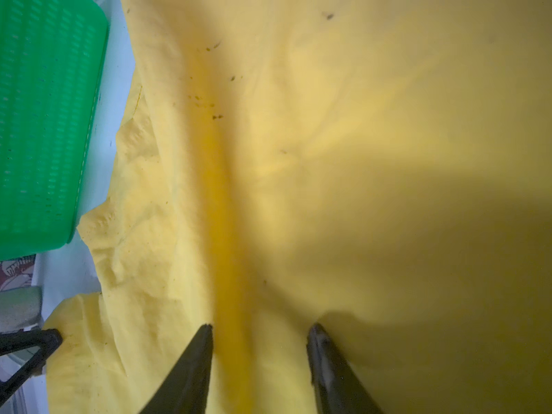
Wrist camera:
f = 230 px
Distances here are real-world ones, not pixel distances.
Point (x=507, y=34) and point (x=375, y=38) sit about 37 mm from each other.
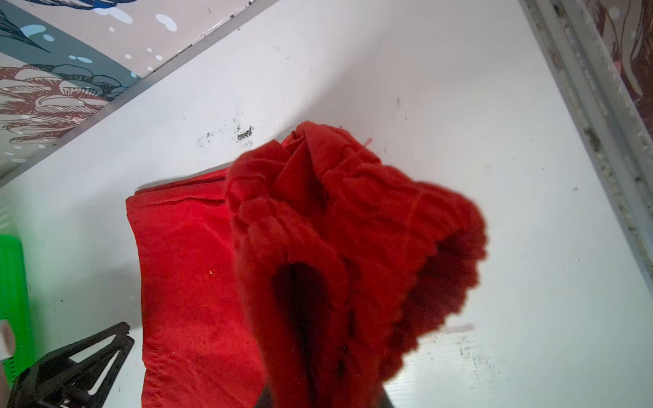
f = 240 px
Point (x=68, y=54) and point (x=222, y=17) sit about 231 mm from each other.
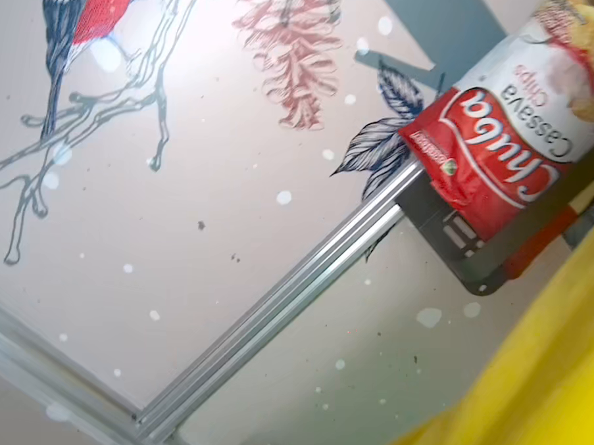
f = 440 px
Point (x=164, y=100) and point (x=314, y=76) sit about 161 mm from each other.
